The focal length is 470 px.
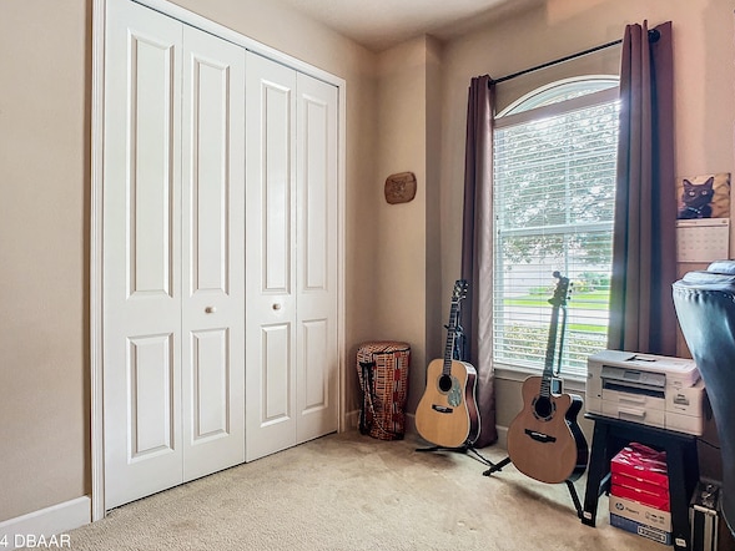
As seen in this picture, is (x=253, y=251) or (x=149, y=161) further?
(x=253, y=251)

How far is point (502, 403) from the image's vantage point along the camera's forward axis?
3.01 meters

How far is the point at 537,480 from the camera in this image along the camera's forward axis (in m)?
2.32

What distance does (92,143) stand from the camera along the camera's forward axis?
2024 millimetres

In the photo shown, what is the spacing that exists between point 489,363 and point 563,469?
850mm

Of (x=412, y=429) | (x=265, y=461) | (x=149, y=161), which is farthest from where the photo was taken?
(x=412, y=429)

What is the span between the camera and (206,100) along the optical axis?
8.03 feet

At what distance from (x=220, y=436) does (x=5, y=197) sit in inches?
59.5

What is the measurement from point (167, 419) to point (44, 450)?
53 centimetres

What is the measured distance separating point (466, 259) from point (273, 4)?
192 centimetres

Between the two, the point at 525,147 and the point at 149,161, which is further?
the point at 525,147

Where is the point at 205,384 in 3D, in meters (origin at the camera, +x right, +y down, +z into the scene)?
(-0.85, 0.57, 2.48)

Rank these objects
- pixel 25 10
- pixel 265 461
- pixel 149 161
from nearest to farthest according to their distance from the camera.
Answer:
pixel 25 10 → pixel 149 161 → pixel 265 461

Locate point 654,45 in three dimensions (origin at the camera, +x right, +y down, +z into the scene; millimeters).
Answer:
(1413, -1135, 2348)

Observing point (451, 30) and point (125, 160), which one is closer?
point (125, 160)

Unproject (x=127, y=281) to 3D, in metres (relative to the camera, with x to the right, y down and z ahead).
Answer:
(-1.11, 0.03, 2.16)

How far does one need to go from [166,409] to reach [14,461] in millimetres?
626

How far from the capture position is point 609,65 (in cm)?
256

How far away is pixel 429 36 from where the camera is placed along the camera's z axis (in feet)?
10.5

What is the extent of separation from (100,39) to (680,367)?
2845 millimetres

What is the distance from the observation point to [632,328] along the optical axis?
7.59 feet

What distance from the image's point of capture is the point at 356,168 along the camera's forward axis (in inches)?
131

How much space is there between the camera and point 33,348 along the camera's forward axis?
1.88 m
